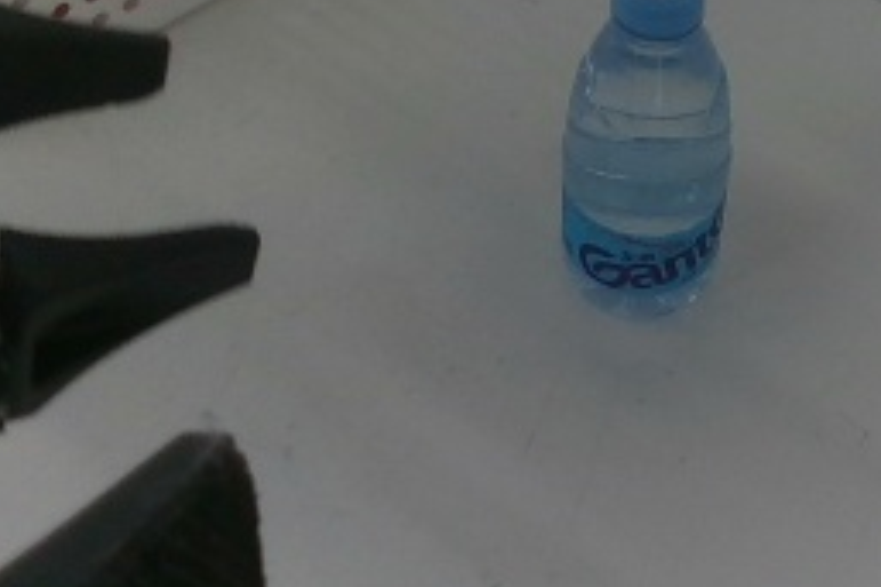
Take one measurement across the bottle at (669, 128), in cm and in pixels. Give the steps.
Physical span ≈ 6.2 cm
Endpoints: (563, 128), (731, 128)
Span in pixels = 731 - 563 = 168 px
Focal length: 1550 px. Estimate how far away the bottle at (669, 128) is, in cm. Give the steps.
Depth = focal length · physical span / span in pixels = 1550 · 6.2 / 168 = 57.2 cm
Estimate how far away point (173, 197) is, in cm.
65.0
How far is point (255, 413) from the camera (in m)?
0.58
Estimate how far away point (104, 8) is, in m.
0.67
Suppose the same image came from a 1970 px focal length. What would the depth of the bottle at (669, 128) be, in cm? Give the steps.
Depth = focal length · physical span / span in pixels = 1970 · 6.2 / 168 = 72.7 cm
